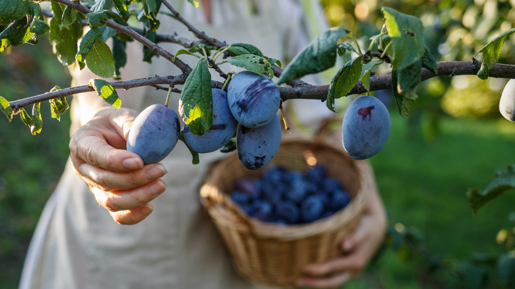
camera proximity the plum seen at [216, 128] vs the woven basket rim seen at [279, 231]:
the plum
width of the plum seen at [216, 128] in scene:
4cm
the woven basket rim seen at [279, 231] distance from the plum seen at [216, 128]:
37cm
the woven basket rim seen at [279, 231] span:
25cm
